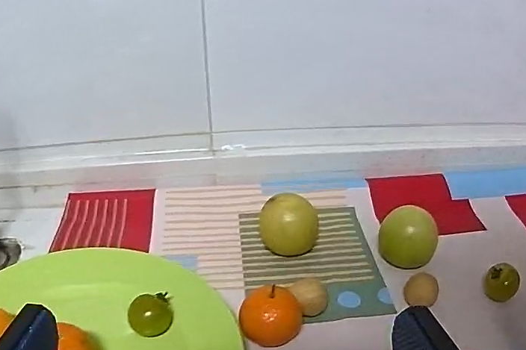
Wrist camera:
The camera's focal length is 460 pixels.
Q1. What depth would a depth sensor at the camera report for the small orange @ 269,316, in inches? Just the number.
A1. 10.8

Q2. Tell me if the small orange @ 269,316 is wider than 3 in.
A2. nope

